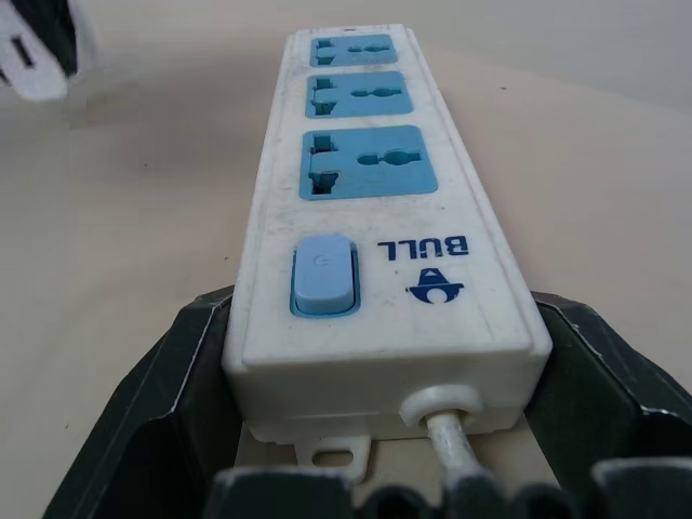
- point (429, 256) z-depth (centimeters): 8.2
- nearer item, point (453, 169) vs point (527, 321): point (527, 321)
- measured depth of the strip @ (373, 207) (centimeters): 9.4
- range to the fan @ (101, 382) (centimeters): Fan not found.
